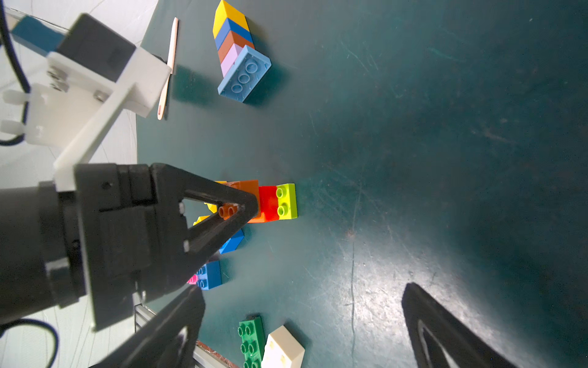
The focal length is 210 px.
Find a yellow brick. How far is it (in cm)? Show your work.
Position in the image: (231, 14)
Opposite edges: (214, 19), (242, 13)
Span in pixels = sqrt((242 - 214)^2 + (19 - 13)^2) = 29 px
Actual span: about 3.6 cm
Depth = focal length * actual span / span in pixels = 210 * 3.6 / 29 = 26.1 cm
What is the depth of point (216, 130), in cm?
30.7
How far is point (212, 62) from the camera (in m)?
0.323
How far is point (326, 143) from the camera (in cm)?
18.2
